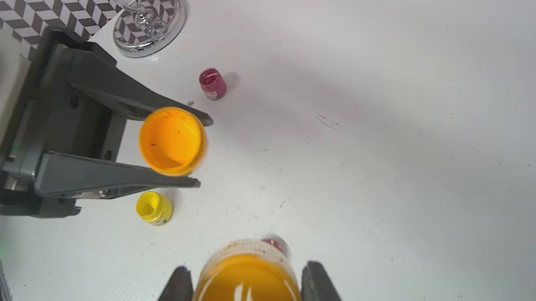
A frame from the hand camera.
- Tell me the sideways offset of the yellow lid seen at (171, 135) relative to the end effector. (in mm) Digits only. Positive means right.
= -34
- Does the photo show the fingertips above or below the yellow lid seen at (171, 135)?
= Below
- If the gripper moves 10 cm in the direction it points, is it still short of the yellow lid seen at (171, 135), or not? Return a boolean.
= False
